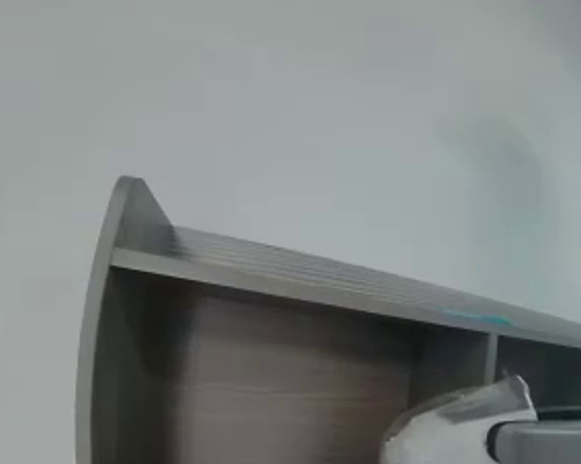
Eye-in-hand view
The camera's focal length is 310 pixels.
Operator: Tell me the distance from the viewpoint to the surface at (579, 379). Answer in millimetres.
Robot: 318
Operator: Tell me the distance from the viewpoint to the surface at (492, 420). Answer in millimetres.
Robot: 128
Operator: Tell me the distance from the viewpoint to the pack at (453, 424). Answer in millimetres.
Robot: 135
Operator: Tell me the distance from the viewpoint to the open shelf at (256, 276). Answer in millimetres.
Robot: 215
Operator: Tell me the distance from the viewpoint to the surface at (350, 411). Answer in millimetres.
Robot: 319
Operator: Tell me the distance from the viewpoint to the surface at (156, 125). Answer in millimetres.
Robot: 386
